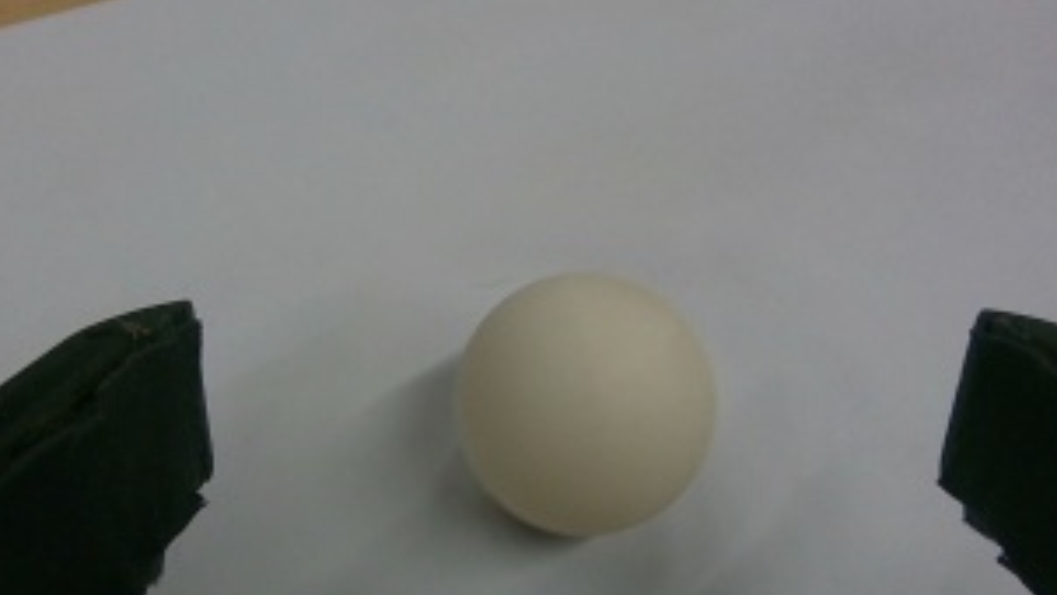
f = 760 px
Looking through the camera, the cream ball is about 10 cm away.
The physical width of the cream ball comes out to 4 cm.
